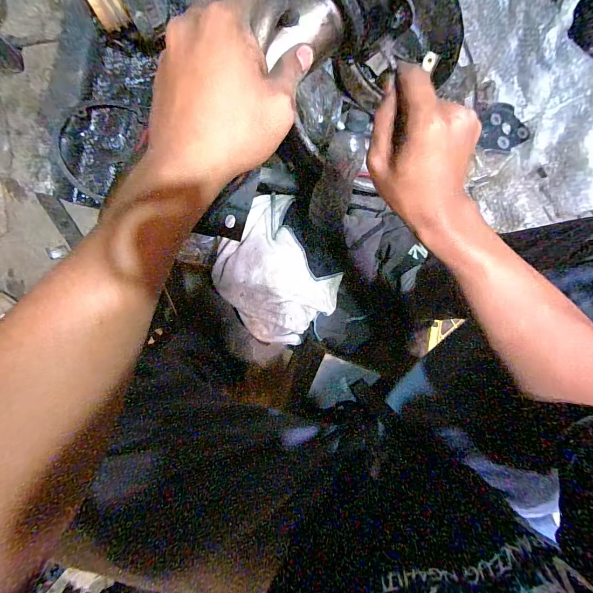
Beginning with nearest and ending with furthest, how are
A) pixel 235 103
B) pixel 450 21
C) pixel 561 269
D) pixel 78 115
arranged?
pixel 235 103 < pixel 78 115 < pixel 561 269 < pixel 450 21

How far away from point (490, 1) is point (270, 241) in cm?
77.5

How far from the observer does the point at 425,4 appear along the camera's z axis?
53.9 centimetres

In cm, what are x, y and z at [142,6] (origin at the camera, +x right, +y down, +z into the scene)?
(-11.3, -21.2, 24.1)

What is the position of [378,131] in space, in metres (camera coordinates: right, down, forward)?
(0.067, -0.135, 0.270)

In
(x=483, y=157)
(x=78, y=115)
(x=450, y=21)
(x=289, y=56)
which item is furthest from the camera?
(x=483, y=157)

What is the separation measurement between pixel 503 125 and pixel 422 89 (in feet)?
2.323

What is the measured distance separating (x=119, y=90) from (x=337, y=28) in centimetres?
19.3

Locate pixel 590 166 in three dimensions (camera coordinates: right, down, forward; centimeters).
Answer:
(61.4, -27.2, 69.2)

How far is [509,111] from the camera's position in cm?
76.3

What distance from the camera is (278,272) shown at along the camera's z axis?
22.91 inches

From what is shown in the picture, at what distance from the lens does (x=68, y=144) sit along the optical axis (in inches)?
10.72

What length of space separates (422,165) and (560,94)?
0.777 metres

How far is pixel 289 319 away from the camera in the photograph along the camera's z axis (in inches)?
24.37

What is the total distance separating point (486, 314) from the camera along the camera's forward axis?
0.971 ft

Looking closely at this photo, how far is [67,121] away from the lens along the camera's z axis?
0.885ft

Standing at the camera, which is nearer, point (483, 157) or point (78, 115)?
point (78, 115)

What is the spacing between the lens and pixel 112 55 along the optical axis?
28.1 cm

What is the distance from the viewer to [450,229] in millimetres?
289

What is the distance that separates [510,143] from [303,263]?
0.596m

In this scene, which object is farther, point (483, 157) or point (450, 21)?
point (483, 157)

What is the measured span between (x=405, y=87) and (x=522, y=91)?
0.765 m

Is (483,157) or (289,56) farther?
(483,157)
